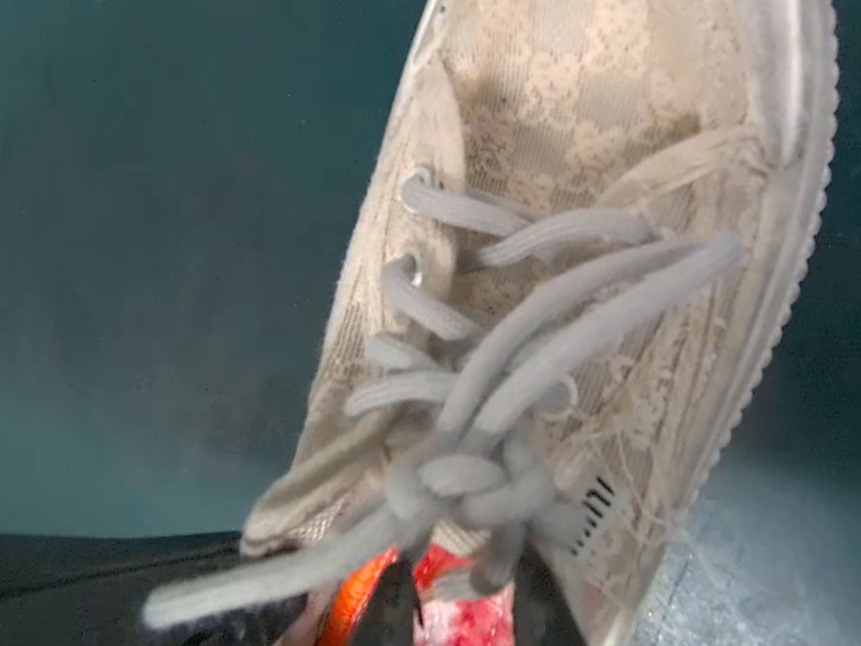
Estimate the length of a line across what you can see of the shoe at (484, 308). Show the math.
Real size ≈ 8.7 cm
Edges: (349, 246), (735, 423)
Size in pixels = √((735 - 349)² + (423 - 246)²) = 425 px
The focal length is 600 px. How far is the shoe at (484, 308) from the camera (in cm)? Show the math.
Distance from the camera = focal length · real size / size in pixels = 600 · 8.7 / 425 = 12.3 cm
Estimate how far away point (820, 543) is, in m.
0.15
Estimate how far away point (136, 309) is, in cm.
23.3
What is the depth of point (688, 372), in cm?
11.1
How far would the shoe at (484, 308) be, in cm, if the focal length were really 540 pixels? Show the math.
Distance from the camera = focal length · real size / size in pixels = 540 · 8.7 / 425 = 11.1 cm
